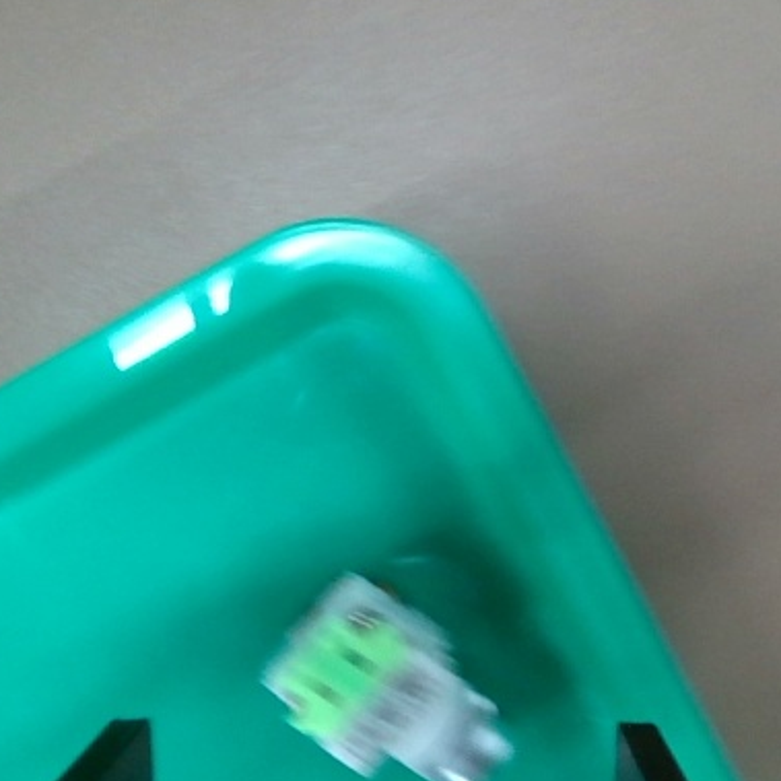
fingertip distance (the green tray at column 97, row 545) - 108mm
